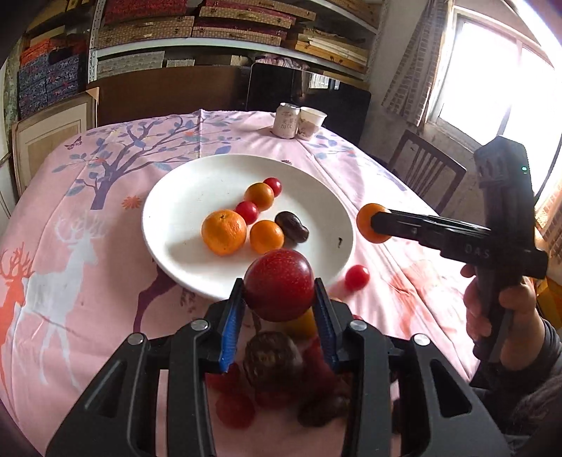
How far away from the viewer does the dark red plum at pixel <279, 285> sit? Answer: 10.0 centimeters
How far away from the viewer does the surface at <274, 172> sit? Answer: 34.5 centimeters
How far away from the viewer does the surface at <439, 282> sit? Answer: 26.6 centimeters
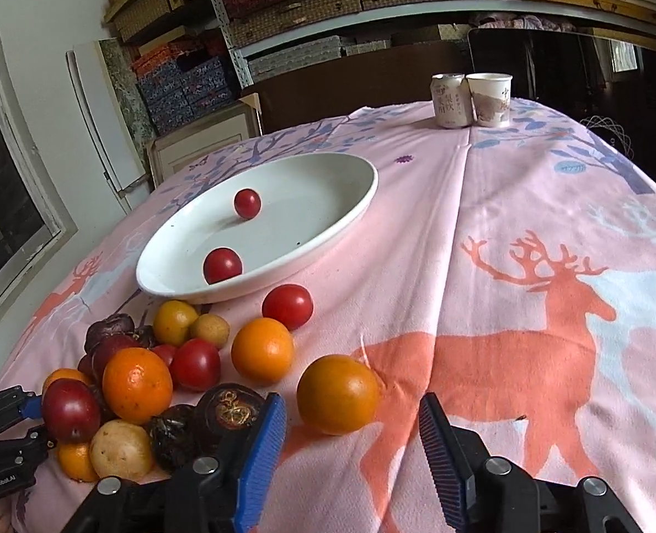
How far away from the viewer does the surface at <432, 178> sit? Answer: 35.0 centimeters
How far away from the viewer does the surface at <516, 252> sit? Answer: 21.5 centimeters
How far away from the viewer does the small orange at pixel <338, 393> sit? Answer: 13.7 centimeters
